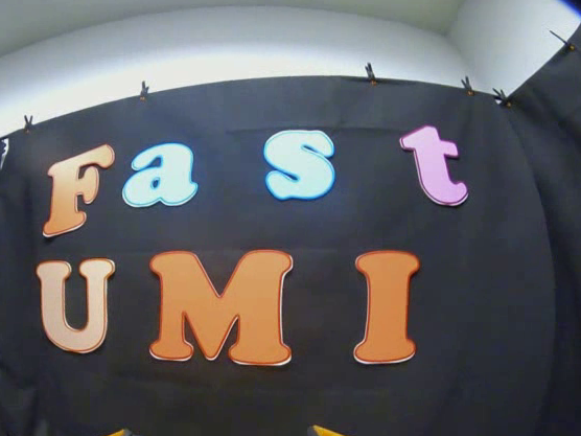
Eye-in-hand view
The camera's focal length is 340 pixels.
Pixel 234,293 sits seventy-seven centimetres from the camera.
How much farther pixel 14,101 is than pixel 169,208 from the camera: forty centimetres.
Pixel 391,427 appears at a camera distance of sixty-four centimetres.
Between pixel 158,54 and pixel 281,313, the one more in the foreground is pixel 281,313.
From where the picture was taken, pixel 126,70 is about one hundred twenty-five centimetres away.
The direct distance between pixel 126,70 and pixel 14,101 works out to seventy centimetres.
